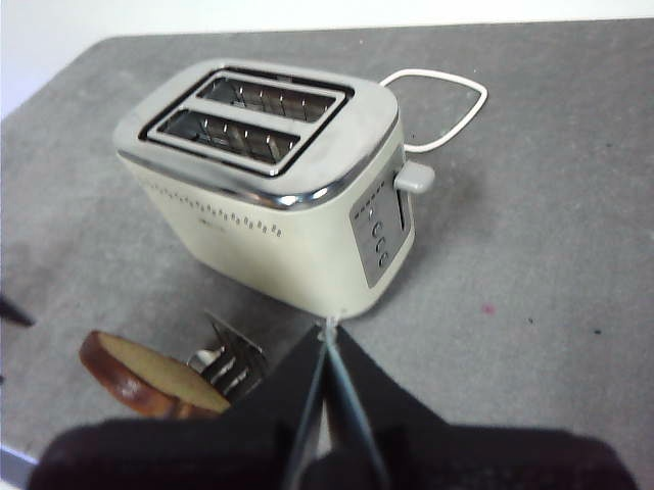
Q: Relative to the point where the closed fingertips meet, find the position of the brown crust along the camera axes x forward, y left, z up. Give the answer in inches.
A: (6.0, 5.2, -2.4)
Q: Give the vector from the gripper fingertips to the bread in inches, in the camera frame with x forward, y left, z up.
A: (6.5, 4.6, -2.5)
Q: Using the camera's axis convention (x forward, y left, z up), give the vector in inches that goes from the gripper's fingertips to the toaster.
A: (7.7, 1.7, 3.1)
